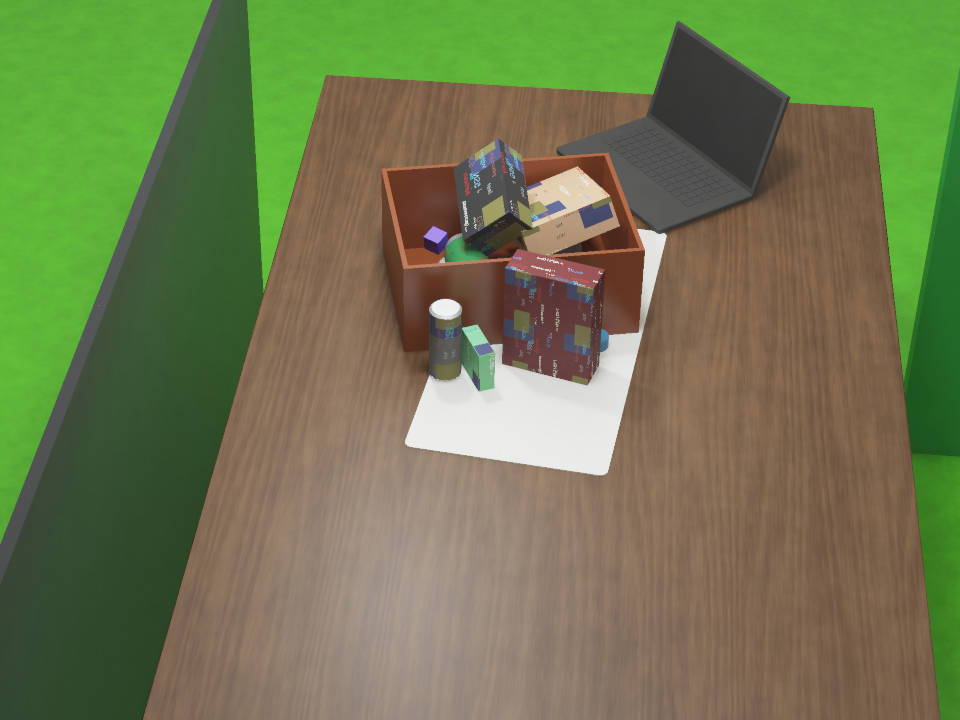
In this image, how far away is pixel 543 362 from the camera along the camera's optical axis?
3503 millimetres

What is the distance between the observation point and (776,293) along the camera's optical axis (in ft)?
12.183

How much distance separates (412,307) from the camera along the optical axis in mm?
3506

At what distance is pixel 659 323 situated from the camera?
3.639 meters

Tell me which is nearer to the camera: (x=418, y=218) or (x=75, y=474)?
(x=75, y=474)

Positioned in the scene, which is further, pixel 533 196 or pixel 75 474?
pixel 533 196

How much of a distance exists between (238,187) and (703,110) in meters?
0.937

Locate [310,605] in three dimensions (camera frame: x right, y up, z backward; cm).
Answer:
(-24.5, -35.5, -308.9)

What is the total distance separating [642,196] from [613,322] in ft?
1.351

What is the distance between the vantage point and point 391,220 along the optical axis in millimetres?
3587

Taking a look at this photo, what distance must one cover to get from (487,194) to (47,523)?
998mm

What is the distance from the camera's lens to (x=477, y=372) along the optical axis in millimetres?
3462

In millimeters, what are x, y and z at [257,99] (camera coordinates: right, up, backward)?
(-607, 711, -5833)

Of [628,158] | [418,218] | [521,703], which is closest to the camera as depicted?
[521,703]

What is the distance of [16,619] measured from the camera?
2815mm

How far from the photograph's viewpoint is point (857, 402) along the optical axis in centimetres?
347.9

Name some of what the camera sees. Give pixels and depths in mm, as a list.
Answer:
- can [445,339]: 3442 mm

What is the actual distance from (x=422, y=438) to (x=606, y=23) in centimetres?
305.7
